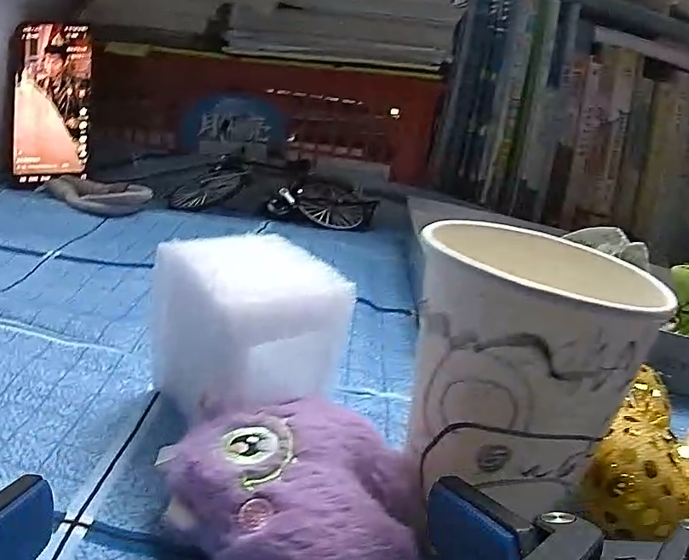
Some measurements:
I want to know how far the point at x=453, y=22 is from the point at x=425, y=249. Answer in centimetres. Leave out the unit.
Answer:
45.8
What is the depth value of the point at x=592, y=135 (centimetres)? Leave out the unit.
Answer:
64.1
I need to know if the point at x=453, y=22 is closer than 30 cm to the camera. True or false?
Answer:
False.
